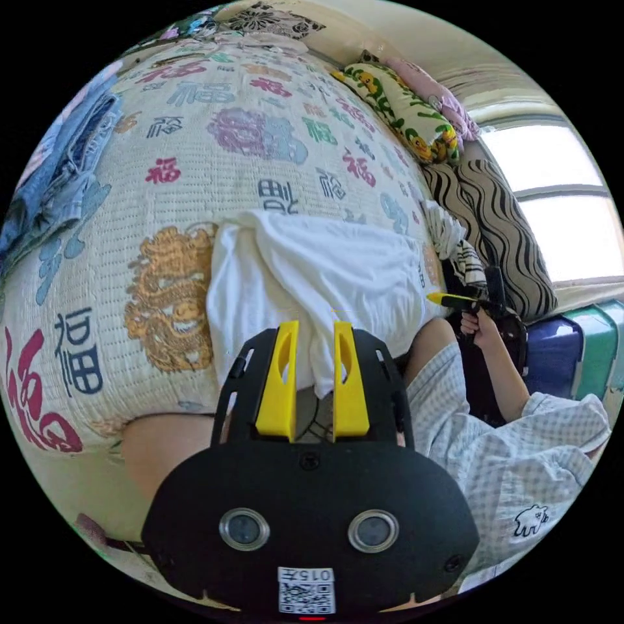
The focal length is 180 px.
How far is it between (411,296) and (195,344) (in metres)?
0.55

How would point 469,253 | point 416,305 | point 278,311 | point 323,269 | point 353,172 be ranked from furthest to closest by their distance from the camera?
point 469,253 → point 416,305 → point 353,172 → point 323,269 → point 278,311

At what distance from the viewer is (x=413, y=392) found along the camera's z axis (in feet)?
1.67

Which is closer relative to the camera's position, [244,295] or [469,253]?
[244,295]

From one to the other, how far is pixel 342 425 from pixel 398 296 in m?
0.47

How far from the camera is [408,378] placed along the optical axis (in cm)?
58.6

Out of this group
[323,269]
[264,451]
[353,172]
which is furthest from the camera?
[353,172]

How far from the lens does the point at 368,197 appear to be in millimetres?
441

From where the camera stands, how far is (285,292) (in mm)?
276

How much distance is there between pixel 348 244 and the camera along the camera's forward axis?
358 millimetres

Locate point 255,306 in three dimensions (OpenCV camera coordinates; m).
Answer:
(-0.084, -0.015, 0.241)

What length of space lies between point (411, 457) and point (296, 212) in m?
0.36

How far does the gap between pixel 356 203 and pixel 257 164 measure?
25.6cm

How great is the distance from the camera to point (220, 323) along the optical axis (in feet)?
0.69

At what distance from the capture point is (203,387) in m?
0.19

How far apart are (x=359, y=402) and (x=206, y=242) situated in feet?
0.87

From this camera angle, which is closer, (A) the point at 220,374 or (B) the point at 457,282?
(A) the point at 220,374

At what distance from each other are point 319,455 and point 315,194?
1.348ft

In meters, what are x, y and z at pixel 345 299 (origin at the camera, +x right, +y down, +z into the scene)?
(0.056, -0.034, 0.347)

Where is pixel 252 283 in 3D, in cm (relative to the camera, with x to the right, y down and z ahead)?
(-8.9, -4.7, 24.3)

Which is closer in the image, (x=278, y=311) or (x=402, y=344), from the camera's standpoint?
(x=278, y=311)

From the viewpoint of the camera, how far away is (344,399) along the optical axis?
7.1 cm

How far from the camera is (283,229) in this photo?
26.6 cm
